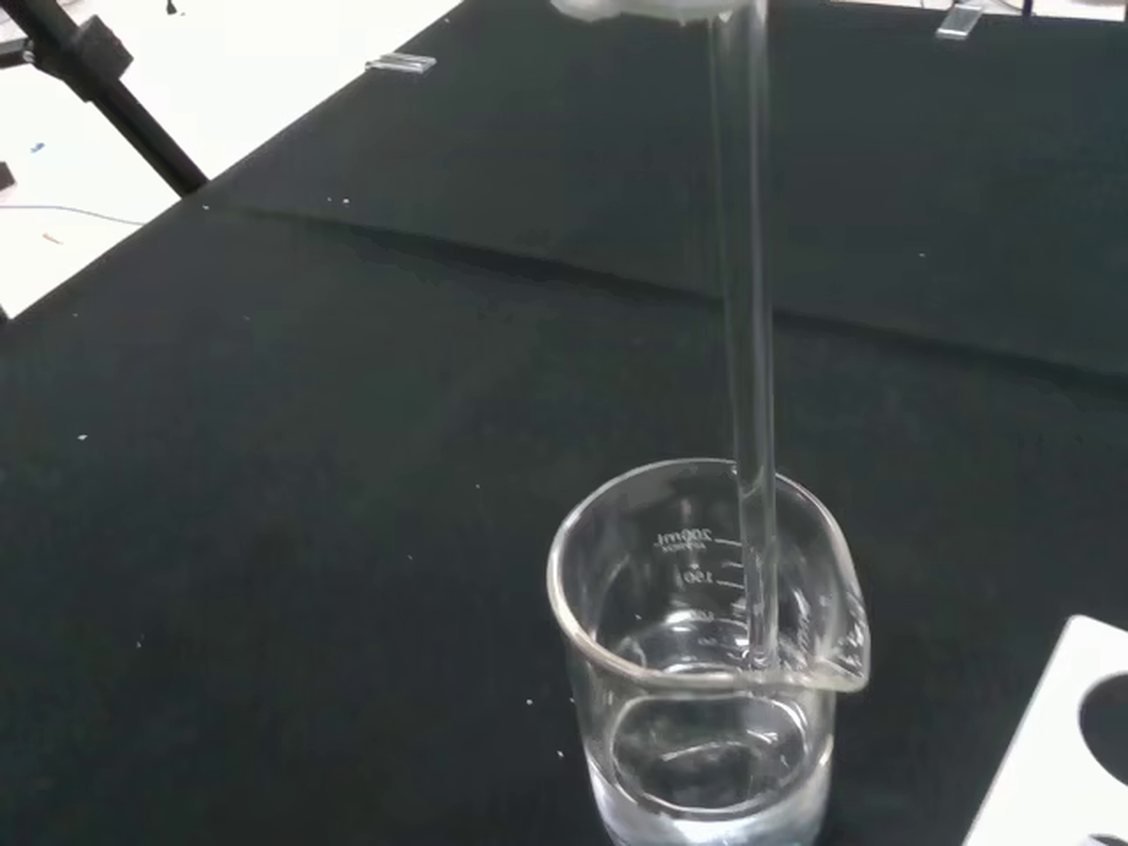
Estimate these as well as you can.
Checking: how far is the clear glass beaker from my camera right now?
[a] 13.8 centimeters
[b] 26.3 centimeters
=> [b]
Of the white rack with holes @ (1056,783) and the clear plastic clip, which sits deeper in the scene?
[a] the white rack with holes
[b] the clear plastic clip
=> [b]
